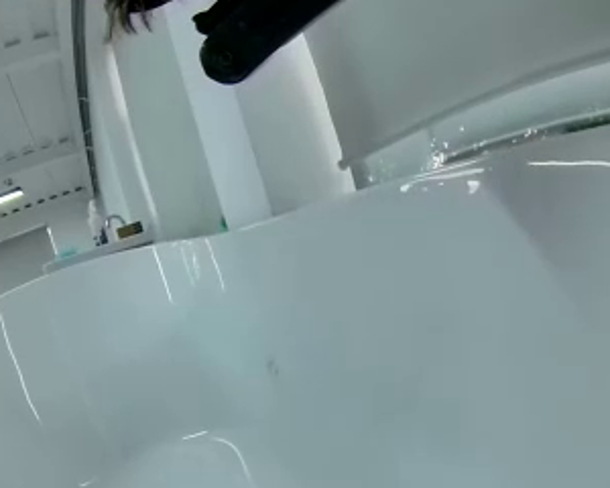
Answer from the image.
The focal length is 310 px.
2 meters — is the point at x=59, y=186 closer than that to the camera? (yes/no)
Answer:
No.
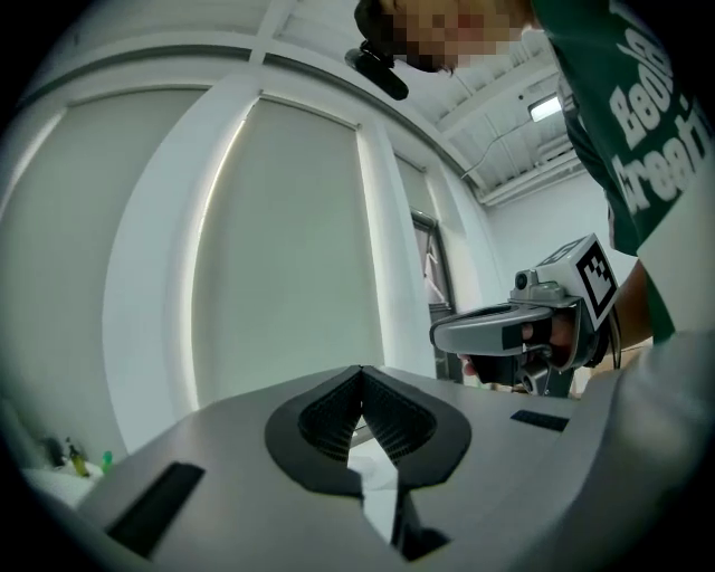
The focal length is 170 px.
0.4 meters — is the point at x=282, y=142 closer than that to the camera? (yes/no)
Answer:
No.
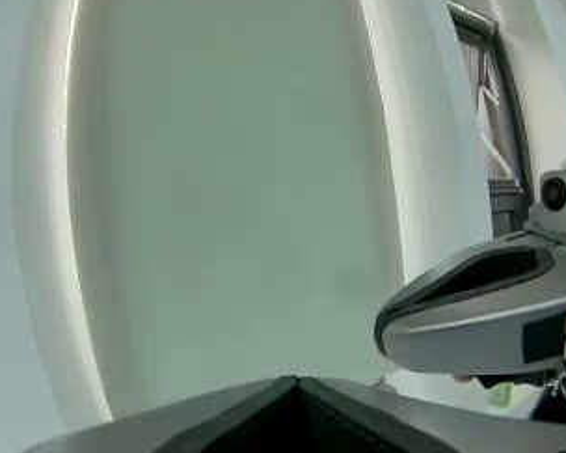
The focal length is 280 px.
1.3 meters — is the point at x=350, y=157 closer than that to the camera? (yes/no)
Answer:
Yes.
